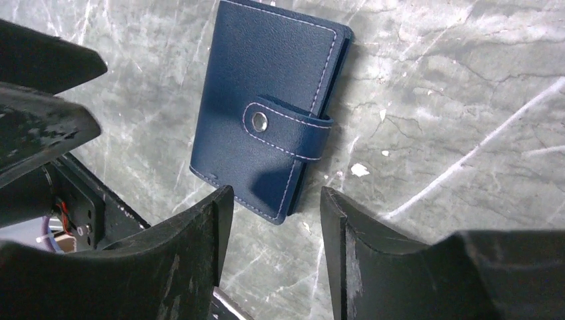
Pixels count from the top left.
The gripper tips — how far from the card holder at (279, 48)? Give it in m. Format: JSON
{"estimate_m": 0.072}
